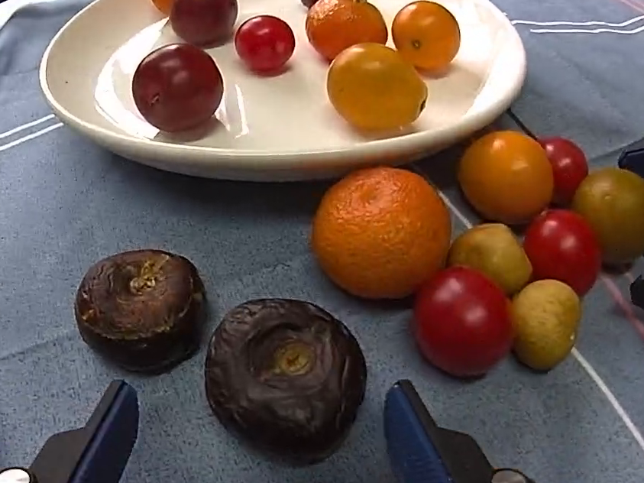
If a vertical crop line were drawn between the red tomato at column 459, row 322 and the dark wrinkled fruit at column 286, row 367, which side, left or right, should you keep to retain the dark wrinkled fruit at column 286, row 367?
left
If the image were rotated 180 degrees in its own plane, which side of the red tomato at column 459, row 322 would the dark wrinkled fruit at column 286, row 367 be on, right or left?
right
